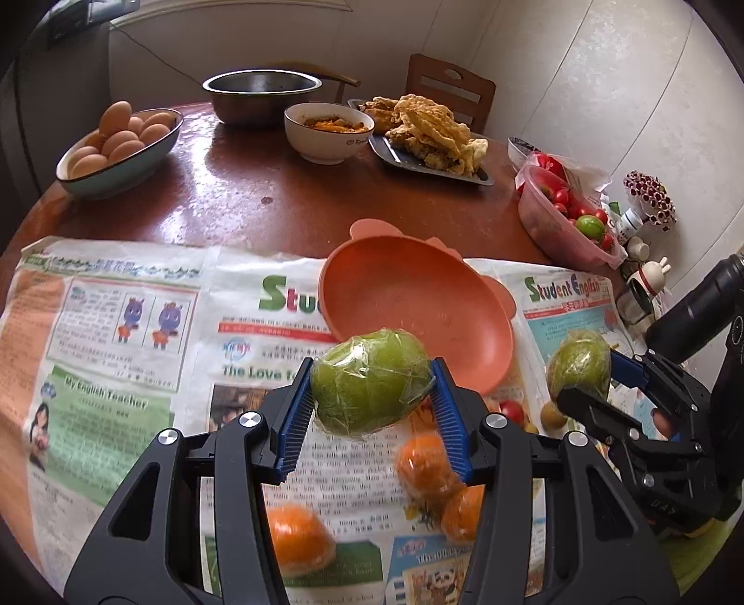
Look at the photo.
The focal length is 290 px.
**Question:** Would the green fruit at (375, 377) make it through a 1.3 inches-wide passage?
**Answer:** No

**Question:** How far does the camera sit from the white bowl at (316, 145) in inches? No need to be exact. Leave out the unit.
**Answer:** 11

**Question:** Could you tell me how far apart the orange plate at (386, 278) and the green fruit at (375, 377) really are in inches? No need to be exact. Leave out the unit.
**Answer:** 6

